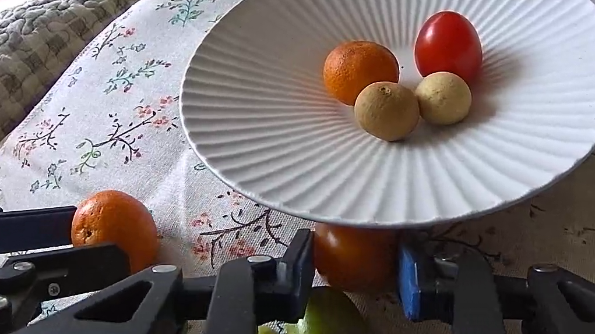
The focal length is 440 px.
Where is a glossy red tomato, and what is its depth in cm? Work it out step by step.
Pixel: (446, 44)
Endpoints: (416, 40), (482, 51)
Apparent size = √((482 − 416)² + (51 − 40)²) = 67 px
Real size ≈ 3.2 cm
Depth = focal length × real size / apparent size = 440 × 3.2 / 67 = 21.0 cm
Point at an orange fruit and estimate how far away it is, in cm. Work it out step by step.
Pixel: (355, 65)
Endpoints: (325, 86), (390, 51)
Apparent size = √((390 − 325)² + (86 − 51)²) = 74 px
Real size ≈ 3.5 cm
Depth = focal length × real size / apparent size = 440 × 3.5 / 74 = 20.8 cm
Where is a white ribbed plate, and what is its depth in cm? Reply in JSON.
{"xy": [261, 120], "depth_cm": 19.5}
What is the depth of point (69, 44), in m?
0.347
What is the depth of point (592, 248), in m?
0.147
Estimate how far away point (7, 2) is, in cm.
37.4
